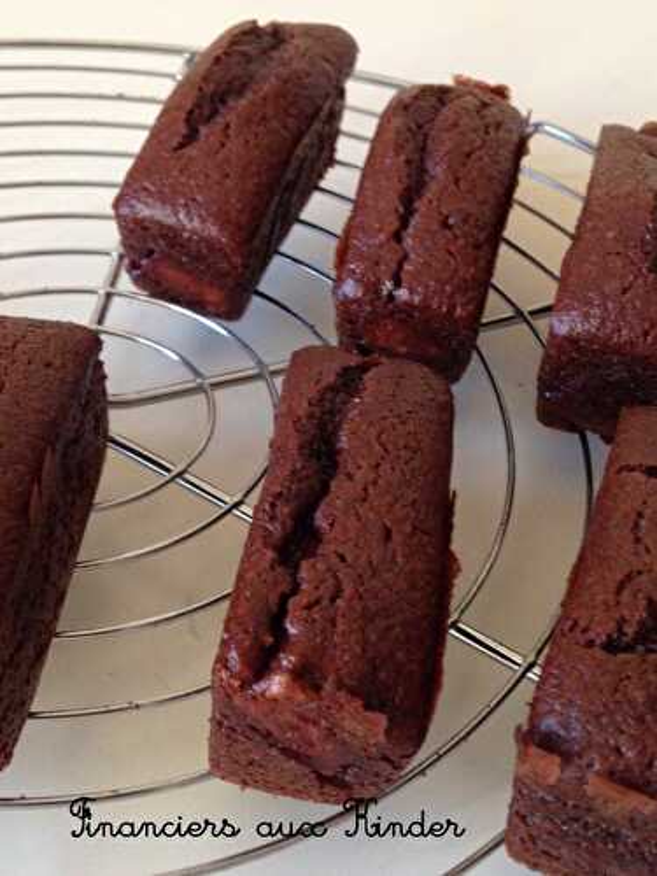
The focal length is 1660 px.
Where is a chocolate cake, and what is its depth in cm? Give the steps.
Pixel: (340, 586)
Edge pixels: (302, 796), (379, 358)
Span in the image = √((379 - 302)² + (796 - 358)²) = 445 px
Actual span ≈ 8.0 cm
Depth = focal length · actual span / span in the image = 1660 · 8.0 / 445 = 29.8 cm
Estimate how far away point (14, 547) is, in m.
0.305
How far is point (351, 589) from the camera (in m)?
0.294
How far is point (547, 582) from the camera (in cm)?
34.8
